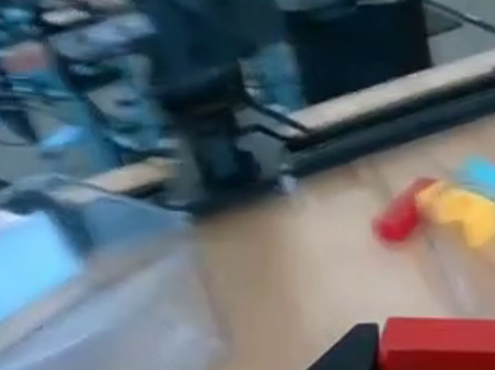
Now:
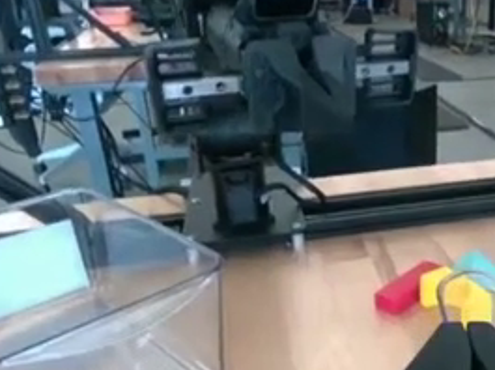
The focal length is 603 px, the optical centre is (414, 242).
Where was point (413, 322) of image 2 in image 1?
[418, 245]
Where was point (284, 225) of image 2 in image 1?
[272, 168]
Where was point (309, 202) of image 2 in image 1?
[294, 139]
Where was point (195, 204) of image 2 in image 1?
[180, 164]
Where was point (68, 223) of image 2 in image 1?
[40, 213]
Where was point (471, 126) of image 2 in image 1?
[464, 22]
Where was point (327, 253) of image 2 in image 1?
[320, 188]
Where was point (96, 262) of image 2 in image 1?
[85, 246]
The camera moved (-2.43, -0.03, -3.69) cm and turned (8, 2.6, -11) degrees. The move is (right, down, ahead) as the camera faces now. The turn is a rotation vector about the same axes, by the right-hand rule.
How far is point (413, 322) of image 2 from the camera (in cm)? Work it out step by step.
In image 1: (418, 245)
Lens distortion: small
Without the rotation = (418, 245) rotated by (-8, -2.6, 11) degrees = (382, 327)
Parallax in x = 382 - 413 = -31 px
Pixels from centre = 382 - 414 = -32 px
Depth = (focal length · move right - pixels from centre · move ahead) / parallax = (603 · (-2.43) - (-32) · (-3.69)) / (-31) = (-1465.29 - 118.08) / (-31) = -1583.37 / (-31) = 51.1 cm
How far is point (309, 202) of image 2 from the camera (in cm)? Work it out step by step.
In image 1: (294, 139)
Lens distortion: small
Without the rotation = (294, 139) rotated by (-8, -2.6, 11) degrees = (281, 200)
Parallax in x = 281 - 309 = -28 px
Pixels from centre = 281 - 414 = -133 px
Depth = (focal length · move right - pixels from centre · move ahead) / parallax = (603 · (-2.43) - (-133) · (-3.69)) / (-28) = (-1465.29 - 490.77) / (-28) = -1956.06 / (-28) = 69.9 cm
